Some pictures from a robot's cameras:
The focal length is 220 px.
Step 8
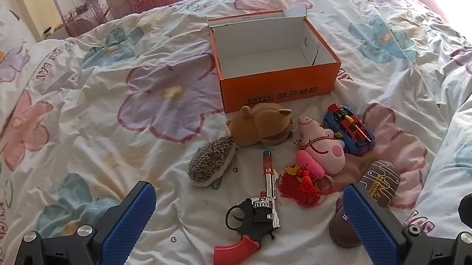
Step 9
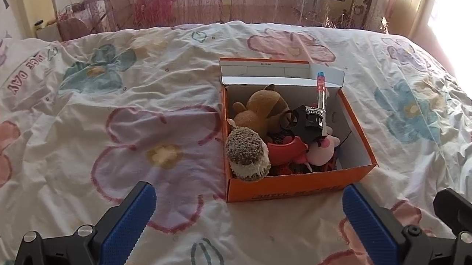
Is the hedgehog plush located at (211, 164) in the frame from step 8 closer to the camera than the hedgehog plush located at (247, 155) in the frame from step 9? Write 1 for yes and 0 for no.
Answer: 0
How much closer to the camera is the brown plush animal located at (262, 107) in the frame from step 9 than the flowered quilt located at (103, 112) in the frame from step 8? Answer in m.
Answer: 0.097 meters.
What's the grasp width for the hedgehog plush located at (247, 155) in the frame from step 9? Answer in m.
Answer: Around 0.048 meters.
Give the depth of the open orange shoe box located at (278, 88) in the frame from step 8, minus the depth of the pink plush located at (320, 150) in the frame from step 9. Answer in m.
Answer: 0.074 meters.
